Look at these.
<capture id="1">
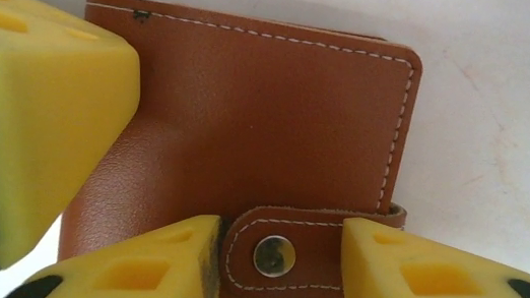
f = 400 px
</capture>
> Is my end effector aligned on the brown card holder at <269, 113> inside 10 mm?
No.
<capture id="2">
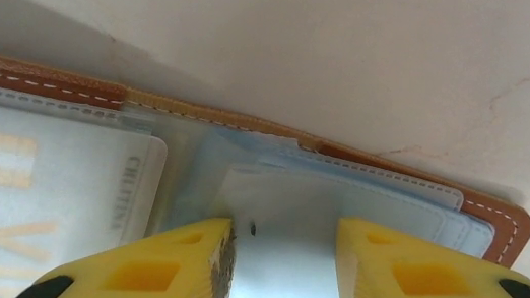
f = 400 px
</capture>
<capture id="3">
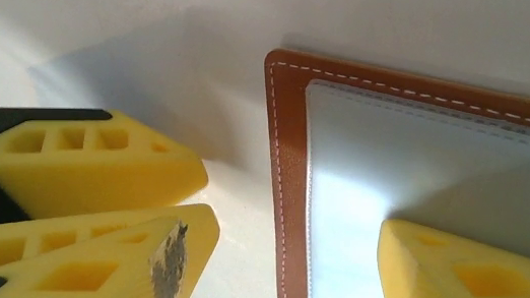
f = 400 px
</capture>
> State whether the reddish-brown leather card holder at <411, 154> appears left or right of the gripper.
Confirmed: right.
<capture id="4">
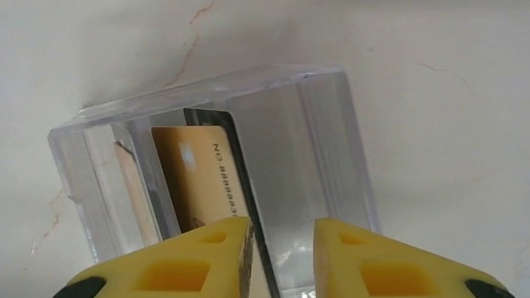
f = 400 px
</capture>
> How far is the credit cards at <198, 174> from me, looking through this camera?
134 mm or so.
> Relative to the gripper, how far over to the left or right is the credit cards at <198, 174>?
It comes to 28 mm to the left.
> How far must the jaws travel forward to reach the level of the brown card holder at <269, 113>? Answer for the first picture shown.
7 mm in the pointing direction.
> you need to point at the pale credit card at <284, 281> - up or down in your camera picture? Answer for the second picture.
Shift down.
